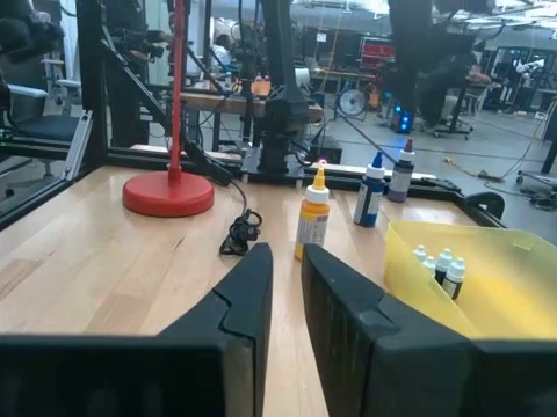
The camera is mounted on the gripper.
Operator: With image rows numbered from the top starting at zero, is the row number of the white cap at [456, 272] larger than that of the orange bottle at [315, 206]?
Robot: yes
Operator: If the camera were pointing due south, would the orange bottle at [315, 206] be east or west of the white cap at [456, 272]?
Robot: east
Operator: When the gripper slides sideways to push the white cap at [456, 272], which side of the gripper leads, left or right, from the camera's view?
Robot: right
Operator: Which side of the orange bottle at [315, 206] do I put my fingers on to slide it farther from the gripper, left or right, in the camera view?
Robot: left
